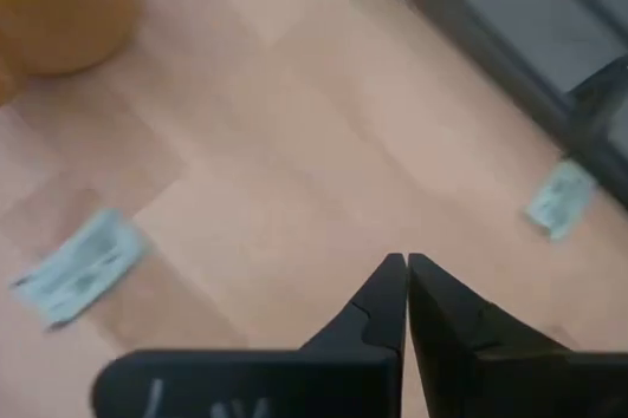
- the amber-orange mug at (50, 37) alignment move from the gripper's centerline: Left 7 inches and up 3 inches
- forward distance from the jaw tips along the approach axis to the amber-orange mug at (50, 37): 5 inches
